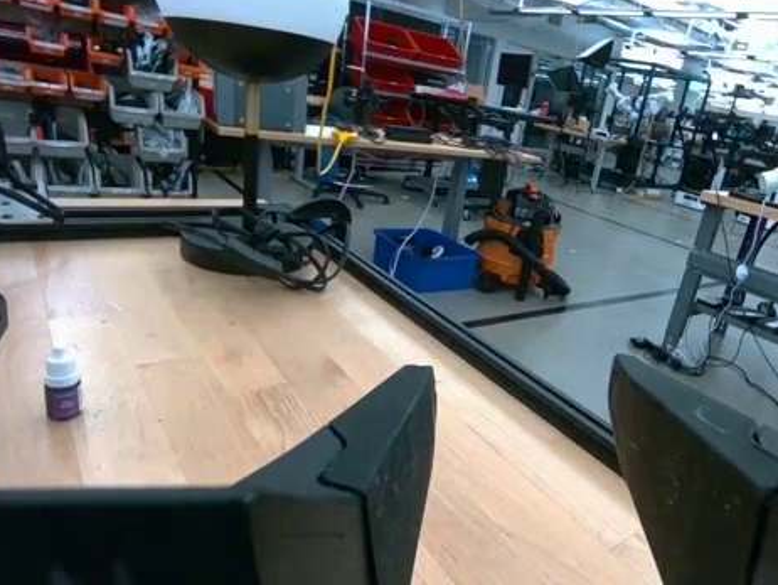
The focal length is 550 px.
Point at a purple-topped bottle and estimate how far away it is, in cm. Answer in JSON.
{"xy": [63, 385], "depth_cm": 32.9}
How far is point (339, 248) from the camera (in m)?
0.65
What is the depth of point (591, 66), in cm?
486.7
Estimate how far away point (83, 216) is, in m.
0.64
